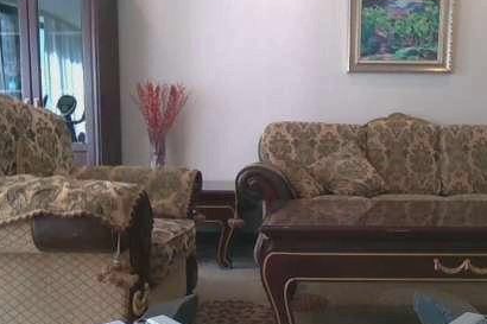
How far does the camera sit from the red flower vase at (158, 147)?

139.5 inches

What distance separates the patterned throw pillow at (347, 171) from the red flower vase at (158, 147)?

56.7 inches

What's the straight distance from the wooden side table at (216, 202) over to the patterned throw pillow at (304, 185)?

21.9 inches

